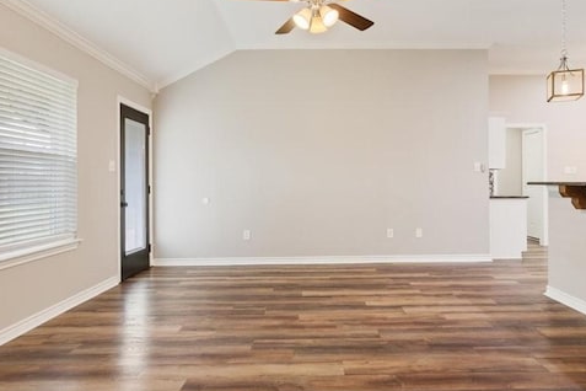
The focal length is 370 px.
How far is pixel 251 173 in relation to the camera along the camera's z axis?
5.18m

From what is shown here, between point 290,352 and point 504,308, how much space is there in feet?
6.84

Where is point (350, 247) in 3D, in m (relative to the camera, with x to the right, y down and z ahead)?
(0.82, 0.72, 5.14)

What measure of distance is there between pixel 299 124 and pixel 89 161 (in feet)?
8.50

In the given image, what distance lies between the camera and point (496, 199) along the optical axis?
5.19 metres

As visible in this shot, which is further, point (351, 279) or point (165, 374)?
point (351, 279)

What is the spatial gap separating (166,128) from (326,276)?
3.00m

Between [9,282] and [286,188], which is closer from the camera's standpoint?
[9,282]

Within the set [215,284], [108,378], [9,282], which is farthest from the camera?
[215,284]

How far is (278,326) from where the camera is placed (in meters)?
3.02

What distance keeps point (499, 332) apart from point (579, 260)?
1.20 metres

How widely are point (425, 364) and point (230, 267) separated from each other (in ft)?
10.6

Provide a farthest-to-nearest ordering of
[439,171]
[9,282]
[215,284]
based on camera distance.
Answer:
[439,171] → [215,284] → [9,282]

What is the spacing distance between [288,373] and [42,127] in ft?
9.41

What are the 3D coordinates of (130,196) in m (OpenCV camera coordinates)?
(-2.06, -0.01, 4.82)

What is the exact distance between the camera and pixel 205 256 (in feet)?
17.2

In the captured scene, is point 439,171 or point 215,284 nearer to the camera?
point 215,284

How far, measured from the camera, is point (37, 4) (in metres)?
2.98

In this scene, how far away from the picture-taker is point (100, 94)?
4034 mm

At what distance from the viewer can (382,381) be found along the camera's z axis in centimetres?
217

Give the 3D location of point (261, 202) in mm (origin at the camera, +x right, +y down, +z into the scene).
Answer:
(-436, 82, 5190)

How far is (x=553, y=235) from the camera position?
3.55 metres

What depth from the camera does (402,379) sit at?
2180mm
